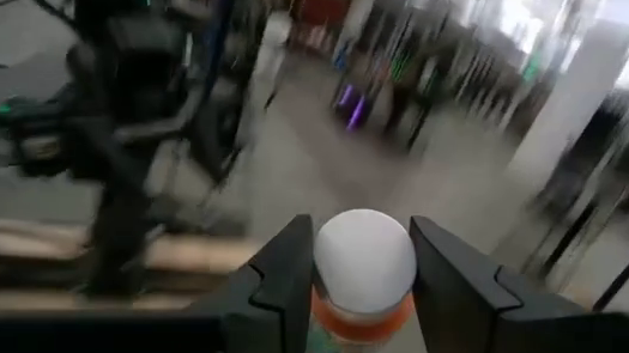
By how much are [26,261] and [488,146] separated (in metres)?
4.58

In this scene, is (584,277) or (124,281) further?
(584,277)

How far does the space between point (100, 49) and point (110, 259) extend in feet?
1.58

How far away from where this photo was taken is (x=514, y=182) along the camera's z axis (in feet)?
14.04

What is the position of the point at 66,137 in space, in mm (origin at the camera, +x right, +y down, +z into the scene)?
(-182, -29, 289)

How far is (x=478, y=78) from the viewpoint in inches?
174.70

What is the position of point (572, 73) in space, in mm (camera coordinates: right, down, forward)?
(2732, -1094, 3999)

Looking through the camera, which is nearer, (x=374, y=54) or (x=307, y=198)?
(x=307, y=198)

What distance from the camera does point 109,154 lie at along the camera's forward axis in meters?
0.30

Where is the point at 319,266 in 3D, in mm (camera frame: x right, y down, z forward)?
(1, 21, 93)

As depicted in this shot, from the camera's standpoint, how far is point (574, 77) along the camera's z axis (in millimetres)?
3981

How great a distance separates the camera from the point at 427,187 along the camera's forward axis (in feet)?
13.32

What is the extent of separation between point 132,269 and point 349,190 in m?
2.96

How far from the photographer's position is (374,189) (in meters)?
3.78

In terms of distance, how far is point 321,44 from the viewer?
470.7cm

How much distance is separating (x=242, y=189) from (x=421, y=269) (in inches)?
120.39

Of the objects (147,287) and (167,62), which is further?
(147,287)

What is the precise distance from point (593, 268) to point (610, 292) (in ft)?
0.69

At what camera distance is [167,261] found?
884 mm

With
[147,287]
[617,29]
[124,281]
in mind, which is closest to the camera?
[124,281]

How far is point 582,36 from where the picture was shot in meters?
3.96

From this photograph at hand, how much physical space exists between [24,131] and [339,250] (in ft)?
0.94

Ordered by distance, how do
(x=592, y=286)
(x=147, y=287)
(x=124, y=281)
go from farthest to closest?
(x=592, y=286)
(x=147, y=287)
(x=124, y=281)
